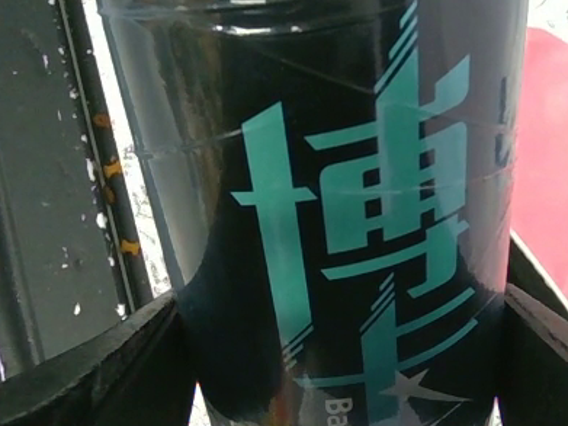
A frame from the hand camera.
Order the spot at <564, 122> and the spot at <544, 343> by distance to the camera: which is closest? Answer in a sentence.
I'd say the spot at <544, 343>.

Order the spot at <520, 332> and the spot at <549, 86> by distance to the camera: which is closest? Answer in a sentence.
I'd say the spot at <520, 332>.

Order the spot at <269, 364> and the spot at <231, 102> by distance to the camera: which is closest? Answer in a sentence.
I'd say the spot at <231, 102>.

distance from camera to the spot at <266, 308>? Tell me briefly.
Somewhere near 9.6 centimeters.

